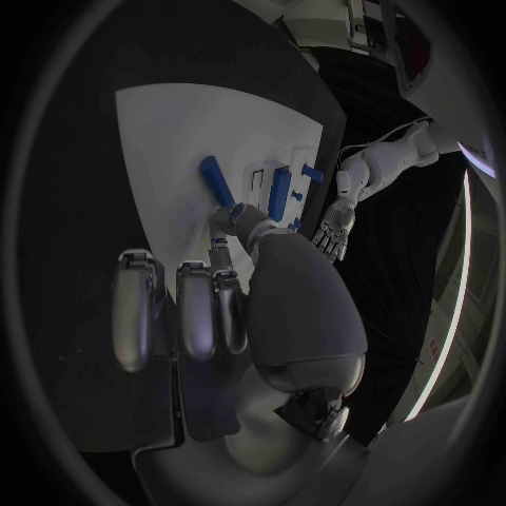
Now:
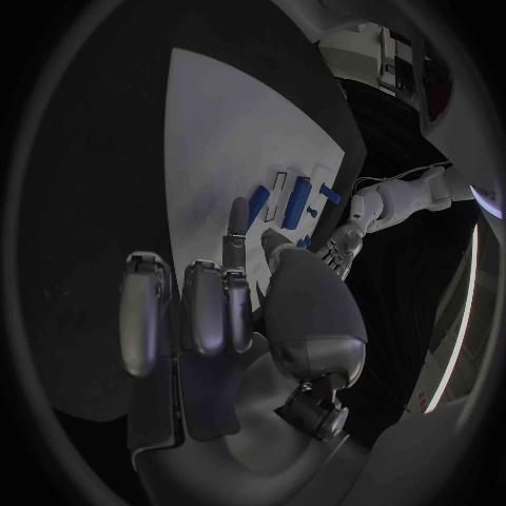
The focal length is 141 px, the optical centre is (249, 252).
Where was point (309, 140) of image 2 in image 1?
[282, 127]
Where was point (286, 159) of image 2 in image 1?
[260, 154]
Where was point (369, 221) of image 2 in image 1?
[358, 191]
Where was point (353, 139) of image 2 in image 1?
[330, 110]
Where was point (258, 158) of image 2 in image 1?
[231, 164]
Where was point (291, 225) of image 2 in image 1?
[277, 216]
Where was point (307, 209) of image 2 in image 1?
[291, 194]
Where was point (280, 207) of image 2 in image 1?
[263, 204]
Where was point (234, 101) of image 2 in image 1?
[193, 116]
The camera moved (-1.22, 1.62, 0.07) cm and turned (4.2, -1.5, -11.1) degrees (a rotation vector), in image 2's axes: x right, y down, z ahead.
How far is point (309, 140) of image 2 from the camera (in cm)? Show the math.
Same point in image 1: (282, 127)
Lens distortion: too large to triangulate
Estimated depth ≈ 17.6 cm
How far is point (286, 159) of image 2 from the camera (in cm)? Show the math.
Same point in image 1: (260, 154)
Lens distortion: too large to triangulate
Estimated depth ≈ 16.7 cm
